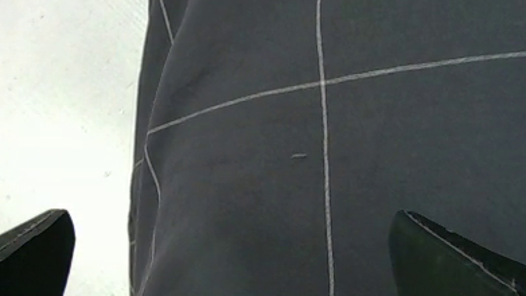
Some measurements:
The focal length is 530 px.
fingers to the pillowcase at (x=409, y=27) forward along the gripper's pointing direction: 2.8 in
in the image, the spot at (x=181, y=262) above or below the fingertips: Below
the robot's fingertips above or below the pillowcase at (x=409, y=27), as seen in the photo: Below
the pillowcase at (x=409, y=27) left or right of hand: Right
